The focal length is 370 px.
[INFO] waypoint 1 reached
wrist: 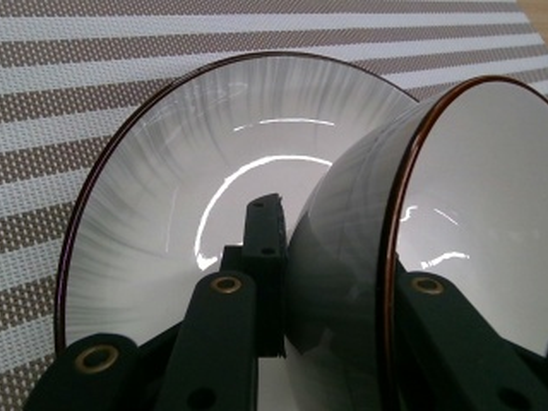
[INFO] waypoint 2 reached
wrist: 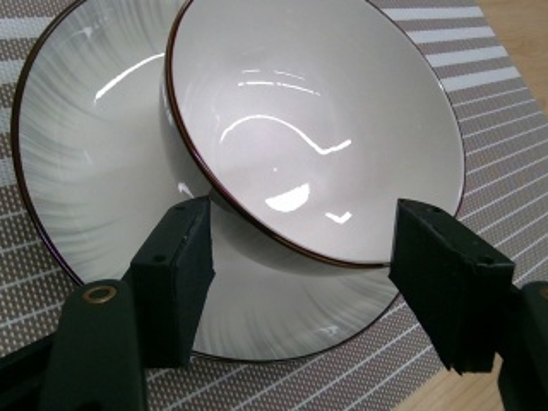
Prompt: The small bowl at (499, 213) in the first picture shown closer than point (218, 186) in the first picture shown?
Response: No

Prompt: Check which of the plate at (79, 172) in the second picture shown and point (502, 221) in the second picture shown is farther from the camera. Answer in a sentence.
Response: It's point (502, 221) in the second picture shown.

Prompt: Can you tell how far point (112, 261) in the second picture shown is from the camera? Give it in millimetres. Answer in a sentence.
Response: The camera is 135 mm from point (112, 261) in the second picture shown.

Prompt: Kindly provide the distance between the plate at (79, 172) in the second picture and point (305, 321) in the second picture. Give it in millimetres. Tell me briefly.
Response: Best guess: 108 mm.

